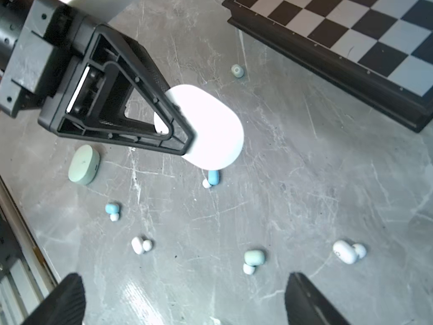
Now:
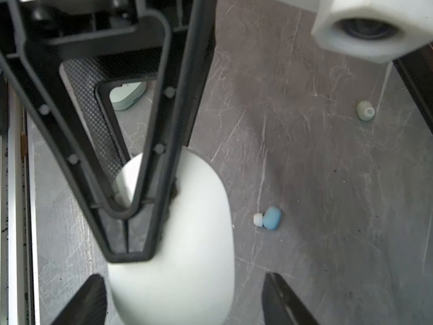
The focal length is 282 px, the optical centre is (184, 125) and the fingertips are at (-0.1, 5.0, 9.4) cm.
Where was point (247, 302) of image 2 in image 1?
[226, 238]
